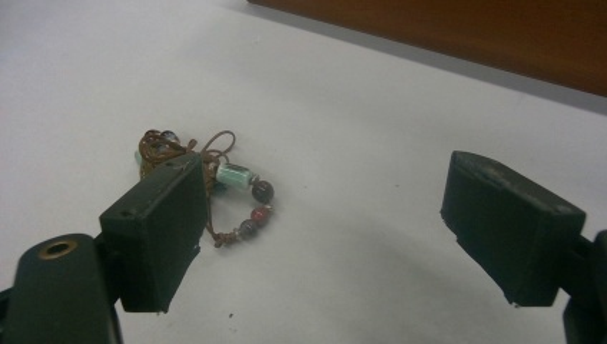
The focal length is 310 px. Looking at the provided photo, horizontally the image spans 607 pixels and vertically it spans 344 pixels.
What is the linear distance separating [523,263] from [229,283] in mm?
104

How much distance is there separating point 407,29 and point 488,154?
0.086m

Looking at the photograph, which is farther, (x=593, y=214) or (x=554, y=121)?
(x=554, y=121)

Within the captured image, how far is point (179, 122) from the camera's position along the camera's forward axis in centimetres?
18.0

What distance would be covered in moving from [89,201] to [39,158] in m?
0.053

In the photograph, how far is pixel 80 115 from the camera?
19.4 cm

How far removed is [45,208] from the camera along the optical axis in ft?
0.529

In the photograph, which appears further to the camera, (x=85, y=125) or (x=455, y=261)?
(x=85, y=125)

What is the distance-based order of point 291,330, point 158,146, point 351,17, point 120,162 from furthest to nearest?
point 351,17, point 120,162, point 158,146, point 291,330

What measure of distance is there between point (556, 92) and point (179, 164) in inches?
7.19

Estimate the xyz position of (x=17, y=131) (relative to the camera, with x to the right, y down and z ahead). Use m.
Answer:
(-0.179, -0.025, 0.194)

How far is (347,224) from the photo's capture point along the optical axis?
13.6 cm

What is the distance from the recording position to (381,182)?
0.474 ft

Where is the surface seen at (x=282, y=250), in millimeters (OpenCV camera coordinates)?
(-9, 34, 134)

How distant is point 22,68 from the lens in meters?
0.229

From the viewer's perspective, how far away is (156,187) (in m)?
0.074

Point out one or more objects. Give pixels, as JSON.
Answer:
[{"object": "beaded cord", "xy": [212, 181]}]

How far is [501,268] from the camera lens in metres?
0.075
